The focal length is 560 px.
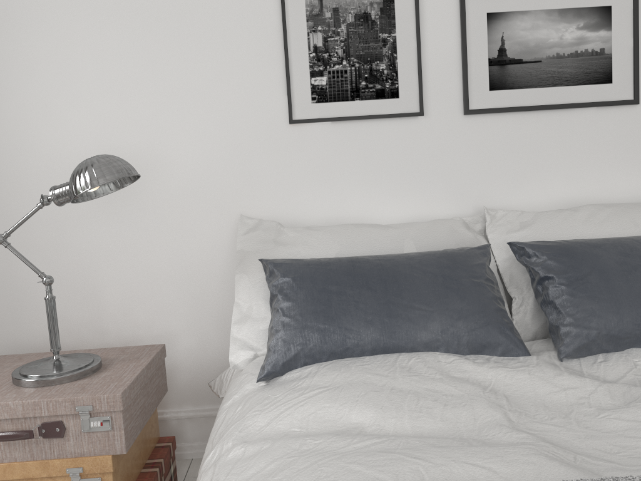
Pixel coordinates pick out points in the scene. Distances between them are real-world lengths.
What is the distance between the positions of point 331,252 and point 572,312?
802mm

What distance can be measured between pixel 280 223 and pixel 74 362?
87 cm

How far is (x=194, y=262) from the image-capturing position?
2.29 m

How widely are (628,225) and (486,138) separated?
63cm

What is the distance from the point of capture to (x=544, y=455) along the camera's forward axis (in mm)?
1129

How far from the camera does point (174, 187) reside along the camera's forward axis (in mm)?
2256

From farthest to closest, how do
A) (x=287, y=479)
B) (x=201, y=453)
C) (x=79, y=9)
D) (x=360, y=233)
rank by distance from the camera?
(x=201, y=453) → (x=79, y=9) → (x=360, y=233) → (x=287, y=479)

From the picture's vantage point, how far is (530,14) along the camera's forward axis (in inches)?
87.6

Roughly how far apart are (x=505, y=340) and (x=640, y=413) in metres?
0.41

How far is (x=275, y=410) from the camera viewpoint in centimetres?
144

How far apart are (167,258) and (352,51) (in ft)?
3.69

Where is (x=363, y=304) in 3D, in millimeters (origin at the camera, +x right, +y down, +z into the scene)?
(130, 195, 1689)

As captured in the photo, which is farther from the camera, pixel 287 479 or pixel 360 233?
pixel 360 233

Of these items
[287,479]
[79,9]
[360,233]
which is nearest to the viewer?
[287,479]

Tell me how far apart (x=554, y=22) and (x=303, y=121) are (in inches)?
42.8

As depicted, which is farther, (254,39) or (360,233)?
(254,39)

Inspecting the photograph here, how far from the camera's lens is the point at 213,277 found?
2.30 m

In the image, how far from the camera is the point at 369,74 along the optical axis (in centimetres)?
223

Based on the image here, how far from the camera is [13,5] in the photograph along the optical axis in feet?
7.11

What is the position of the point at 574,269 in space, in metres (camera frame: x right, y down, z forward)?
(0.81, 0.09, 1.78)

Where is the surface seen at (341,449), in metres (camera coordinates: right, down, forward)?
(0.05, 0.45, 1.20)

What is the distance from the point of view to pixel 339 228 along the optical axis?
206cm

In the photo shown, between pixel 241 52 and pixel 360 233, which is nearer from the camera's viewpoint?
pixel 360 233
